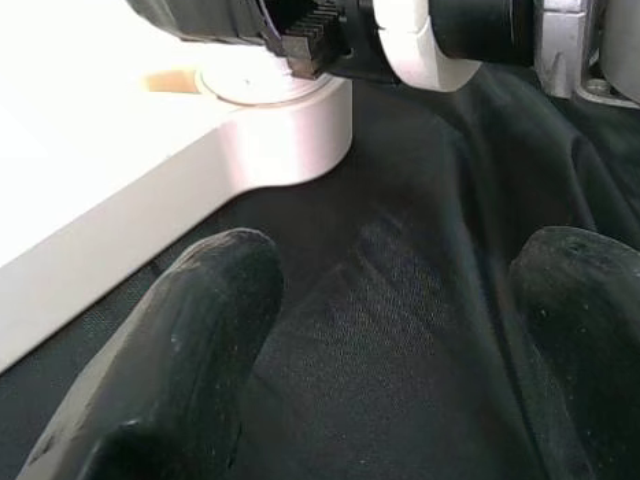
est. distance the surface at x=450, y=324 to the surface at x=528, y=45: 9.7 centimetres
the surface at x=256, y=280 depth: 9.0 centimetres
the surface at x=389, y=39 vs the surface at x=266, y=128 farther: the surface at x=266, y=128
